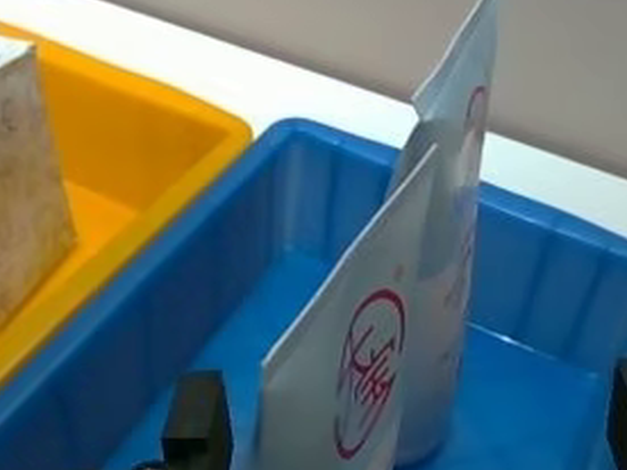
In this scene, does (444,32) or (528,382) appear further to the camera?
(444,32)

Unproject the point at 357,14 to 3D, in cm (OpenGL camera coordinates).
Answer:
(2.6, 12.5, -51.5)

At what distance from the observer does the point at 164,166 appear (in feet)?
1.319

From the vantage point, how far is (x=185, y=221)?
1.080ft

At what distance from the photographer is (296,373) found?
0.158m

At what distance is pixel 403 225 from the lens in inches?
7.29

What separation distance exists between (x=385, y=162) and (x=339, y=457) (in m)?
0.211

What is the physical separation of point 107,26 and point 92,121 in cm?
17.2

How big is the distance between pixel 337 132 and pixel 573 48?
16.6cm

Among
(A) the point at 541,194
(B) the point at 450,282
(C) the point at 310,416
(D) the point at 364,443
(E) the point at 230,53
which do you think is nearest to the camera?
(C) the point at 310,416

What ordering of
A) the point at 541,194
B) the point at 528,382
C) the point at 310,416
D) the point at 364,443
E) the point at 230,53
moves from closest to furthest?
the point at 310,416, the point at 364,443, the point at 528,382, the point at 541,194, the point at 230,53

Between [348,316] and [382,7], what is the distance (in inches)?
14.47

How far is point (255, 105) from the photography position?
1.687 ft

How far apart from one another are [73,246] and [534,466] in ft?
0.717

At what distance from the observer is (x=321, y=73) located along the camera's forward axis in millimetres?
551

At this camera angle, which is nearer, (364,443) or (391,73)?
(364,443)

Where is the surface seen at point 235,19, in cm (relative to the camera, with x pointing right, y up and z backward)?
(-4.6, 13.0, -55.4)

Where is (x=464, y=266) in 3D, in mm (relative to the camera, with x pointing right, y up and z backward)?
(46, -10, -266)

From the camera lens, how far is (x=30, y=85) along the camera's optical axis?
34.4cm

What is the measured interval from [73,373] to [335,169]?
5.96 inches

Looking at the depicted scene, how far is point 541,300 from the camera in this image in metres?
0.368

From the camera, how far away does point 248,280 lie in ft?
1.294

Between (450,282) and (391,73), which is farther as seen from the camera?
(391,73)
